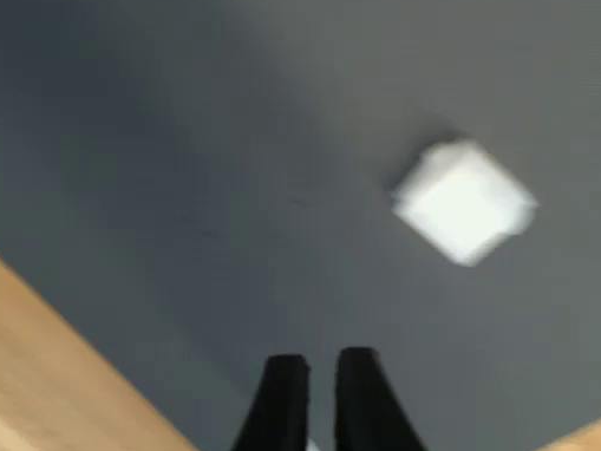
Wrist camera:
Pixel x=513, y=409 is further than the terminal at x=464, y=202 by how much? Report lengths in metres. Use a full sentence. Seen from the camera, pixel x=513, y=409 lies further off than the terminal at x=464, y=202 by about 0.037 m.
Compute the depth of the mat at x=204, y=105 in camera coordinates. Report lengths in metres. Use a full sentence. Relative to the camera, the mat at x=204, y=105 sits at a depth of 0.173 m.
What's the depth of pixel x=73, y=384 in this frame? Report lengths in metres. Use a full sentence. From the lens, pixel x=73, y=384 is about 0.222 m away.
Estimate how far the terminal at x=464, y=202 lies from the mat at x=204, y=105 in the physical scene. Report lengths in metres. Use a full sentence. Taking depth into account, the mat at x=204, y=105 and the terminal at x=464, y=202 are 0.069 m apart.
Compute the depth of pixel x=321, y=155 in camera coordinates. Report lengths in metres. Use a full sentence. The distance from the camera to pixel x=321, y=155 is 0.181 m.
